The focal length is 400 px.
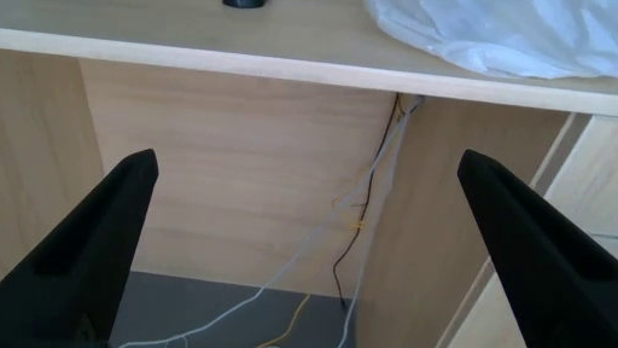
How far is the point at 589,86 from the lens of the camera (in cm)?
32.7

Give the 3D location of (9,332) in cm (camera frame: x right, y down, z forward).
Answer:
(-5.0, 2.7, 6.1)

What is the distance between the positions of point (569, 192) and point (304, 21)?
0.310m

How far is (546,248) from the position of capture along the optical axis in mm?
92

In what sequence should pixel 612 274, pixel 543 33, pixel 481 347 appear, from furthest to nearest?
pixel 481 347 > pixel 543 33 > pixel 612 274

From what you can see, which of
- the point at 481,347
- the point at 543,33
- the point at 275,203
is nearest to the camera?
the point at 543,33

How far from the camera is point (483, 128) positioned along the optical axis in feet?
1.696

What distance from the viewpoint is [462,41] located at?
0.339m

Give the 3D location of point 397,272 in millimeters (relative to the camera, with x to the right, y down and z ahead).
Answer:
(177, 202, 813)

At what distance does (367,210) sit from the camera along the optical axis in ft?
3.222

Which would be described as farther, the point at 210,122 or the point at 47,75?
the point at 210,122

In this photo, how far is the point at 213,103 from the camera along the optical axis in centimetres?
84.7

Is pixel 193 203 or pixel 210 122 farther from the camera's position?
pixel 193 203

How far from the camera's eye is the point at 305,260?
43.57 inches

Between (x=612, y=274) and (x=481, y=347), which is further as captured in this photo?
(x=481, y=347)

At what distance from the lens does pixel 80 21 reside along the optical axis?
0.343 meters

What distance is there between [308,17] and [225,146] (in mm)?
535

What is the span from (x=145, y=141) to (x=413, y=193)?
2.032ft

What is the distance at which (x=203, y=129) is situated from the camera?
34.91 inches

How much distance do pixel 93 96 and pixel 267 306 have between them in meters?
0.725

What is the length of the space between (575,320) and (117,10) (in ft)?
1.444

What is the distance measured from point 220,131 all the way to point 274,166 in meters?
0.152

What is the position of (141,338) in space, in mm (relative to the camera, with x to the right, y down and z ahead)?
(-464, 455, 1037)
